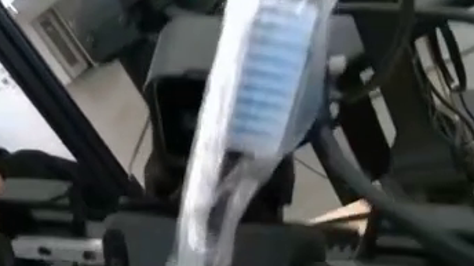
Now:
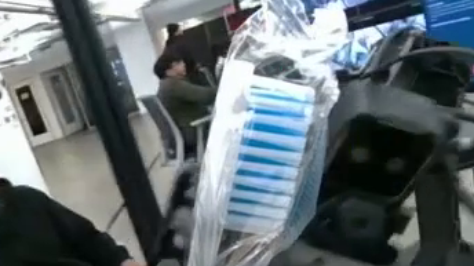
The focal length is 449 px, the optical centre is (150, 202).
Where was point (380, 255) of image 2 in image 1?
moved
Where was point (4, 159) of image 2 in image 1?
[15, 120]
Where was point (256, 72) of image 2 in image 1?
moved
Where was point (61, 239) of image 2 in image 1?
hidden
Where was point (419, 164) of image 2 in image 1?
hidden
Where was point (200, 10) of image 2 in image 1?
out of view
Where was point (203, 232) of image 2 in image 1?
moved
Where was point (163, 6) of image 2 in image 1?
out of view
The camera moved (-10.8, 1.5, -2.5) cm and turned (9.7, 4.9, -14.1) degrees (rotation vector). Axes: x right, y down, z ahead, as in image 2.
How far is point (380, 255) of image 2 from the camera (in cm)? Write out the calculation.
In image 1: it moved, so can't triangulate
Estimated depth ≈ 23.3 cm
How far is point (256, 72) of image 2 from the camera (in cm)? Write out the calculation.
In image 1: it moved, so can't triangulate
Estimated depth ≈ 8.8 cm
